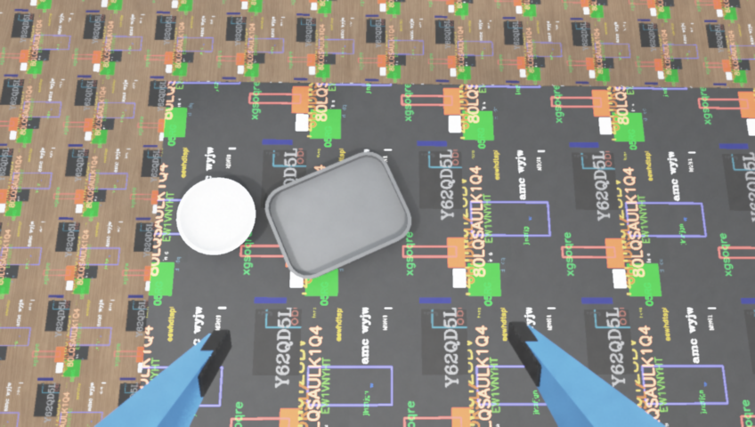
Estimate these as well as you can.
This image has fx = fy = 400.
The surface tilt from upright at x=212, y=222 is 90 deg.
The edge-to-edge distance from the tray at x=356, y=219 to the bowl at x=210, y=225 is 1.1 cm.
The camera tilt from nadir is 9 deg.
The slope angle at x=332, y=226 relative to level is 0 deg.
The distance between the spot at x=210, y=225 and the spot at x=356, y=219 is 15.3 cm.
